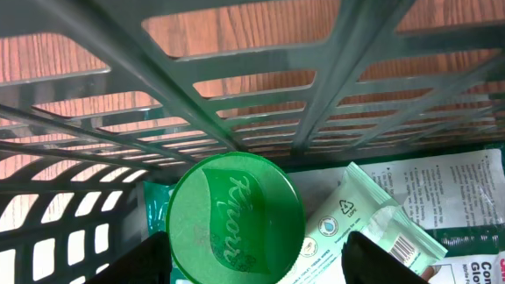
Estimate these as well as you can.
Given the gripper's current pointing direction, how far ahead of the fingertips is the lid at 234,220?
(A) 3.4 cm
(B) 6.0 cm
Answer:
(A) 3.4 cm
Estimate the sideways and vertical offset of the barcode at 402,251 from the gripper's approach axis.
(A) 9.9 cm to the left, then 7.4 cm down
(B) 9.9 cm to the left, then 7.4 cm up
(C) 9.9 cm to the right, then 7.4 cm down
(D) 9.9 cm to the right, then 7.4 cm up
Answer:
(C) 9.9 cm to the right, then 7.4 cm down
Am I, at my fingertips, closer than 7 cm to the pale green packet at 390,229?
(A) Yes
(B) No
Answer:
(B) No
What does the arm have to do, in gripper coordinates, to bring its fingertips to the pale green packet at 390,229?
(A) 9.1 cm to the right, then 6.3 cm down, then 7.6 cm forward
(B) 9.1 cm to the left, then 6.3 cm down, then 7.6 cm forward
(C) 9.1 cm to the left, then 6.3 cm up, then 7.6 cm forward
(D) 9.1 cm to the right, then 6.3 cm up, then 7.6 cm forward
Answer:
(A) 9.1 cm to the right, then 6.3 cm down, then 7.6 cm forward
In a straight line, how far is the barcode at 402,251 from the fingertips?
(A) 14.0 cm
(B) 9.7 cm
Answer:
(A) 14.0 cm
